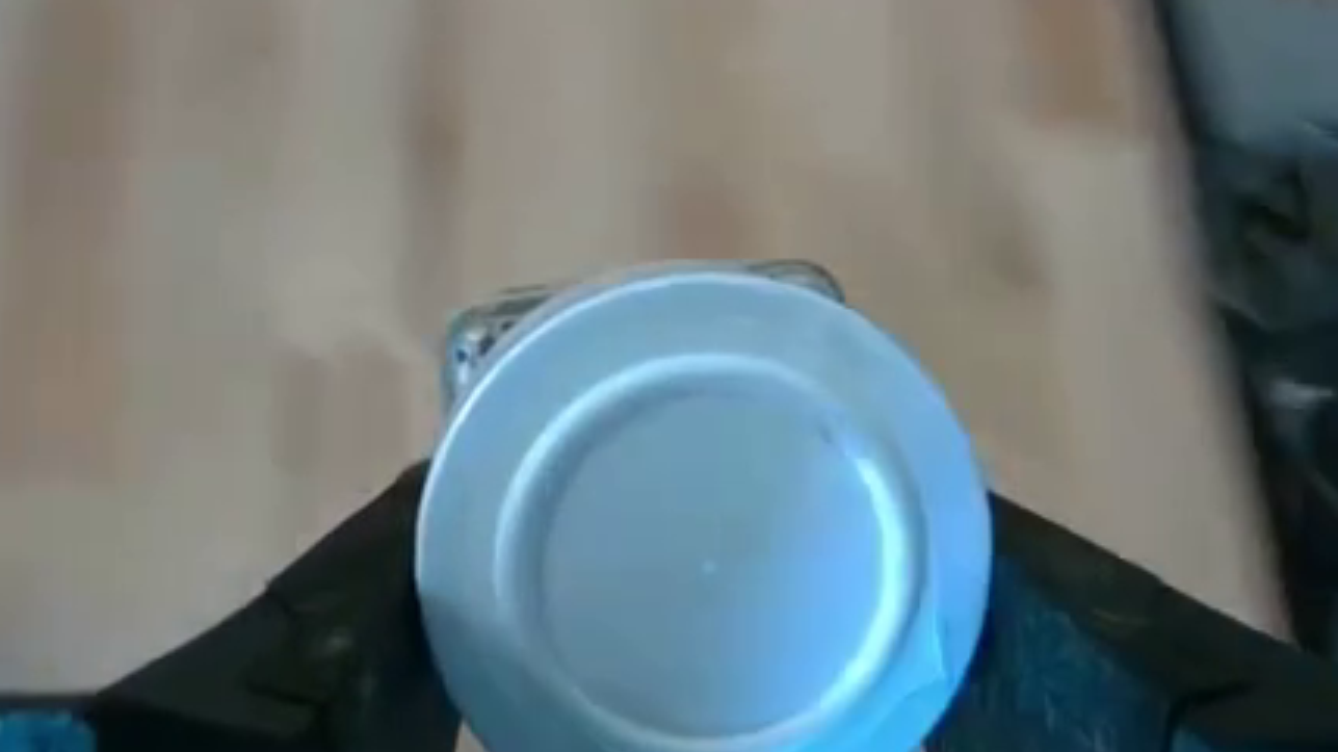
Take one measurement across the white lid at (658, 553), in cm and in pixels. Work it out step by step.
Physical span ≈ 4.5 cm
Endpoints: (413, 553), (993, 553)
Span in the image = 993 - 413 = 580 px
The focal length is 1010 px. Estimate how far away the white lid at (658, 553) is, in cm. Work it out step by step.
Depth = focal length * physical span / span in the image = 1010 * 4.5 / 580 = 7.8 cm
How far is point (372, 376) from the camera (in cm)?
26.3
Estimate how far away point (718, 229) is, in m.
0.289
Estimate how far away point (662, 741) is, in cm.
7.5
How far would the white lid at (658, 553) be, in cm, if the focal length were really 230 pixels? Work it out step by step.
Depth = focal length * physical span / span in the image = 230 * 4.5 / 580 = 1.8 cm
